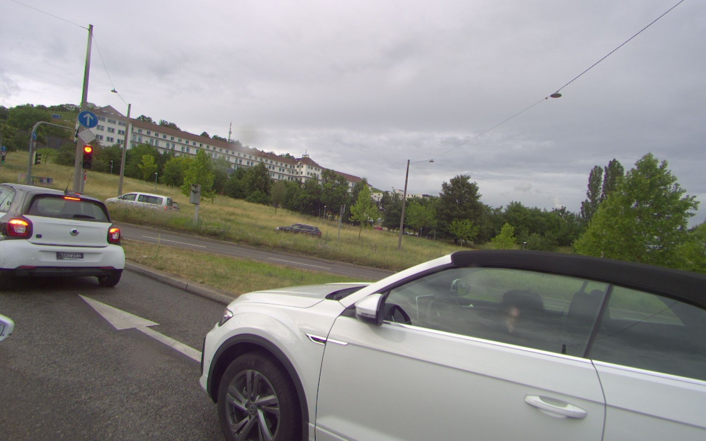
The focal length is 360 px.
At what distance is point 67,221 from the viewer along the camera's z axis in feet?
18.2

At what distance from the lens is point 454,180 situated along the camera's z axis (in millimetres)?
79335

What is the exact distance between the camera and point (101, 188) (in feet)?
159

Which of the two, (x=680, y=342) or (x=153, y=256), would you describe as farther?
(x=153, y=256)

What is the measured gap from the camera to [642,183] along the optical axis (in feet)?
84.1

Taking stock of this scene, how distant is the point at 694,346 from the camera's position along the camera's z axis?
2.30 metres

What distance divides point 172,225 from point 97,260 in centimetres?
1691

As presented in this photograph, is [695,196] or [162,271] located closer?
[162,271]

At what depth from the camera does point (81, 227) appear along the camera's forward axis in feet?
18.6

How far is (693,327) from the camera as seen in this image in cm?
240

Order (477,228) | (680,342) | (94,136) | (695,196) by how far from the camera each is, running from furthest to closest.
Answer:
(477,228), (695,196), (94,136), (680,342)

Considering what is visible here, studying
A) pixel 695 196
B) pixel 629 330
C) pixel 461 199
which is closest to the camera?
pixel 629 330

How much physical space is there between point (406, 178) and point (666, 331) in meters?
41.5

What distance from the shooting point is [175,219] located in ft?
72.4

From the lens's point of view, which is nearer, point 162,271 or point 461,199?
point 162,271

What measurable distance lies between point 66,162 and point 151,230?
74036mm

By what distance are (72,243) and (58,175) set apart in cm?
7039

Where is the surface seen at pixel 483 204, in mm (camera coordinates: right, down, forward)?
(27283, -5307, 76961)

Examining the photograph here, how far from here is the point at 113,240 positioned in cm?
615

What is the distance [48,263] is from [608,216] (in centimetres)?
3482

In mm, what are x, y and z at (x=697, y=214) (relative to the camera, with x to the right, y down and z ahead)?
(23768, -1078, 25134)

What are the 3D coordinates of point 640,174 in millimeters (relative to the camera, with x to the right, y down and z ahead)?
(22072, -4131, 27994)

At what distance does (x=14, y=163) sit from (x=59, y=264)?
262ft
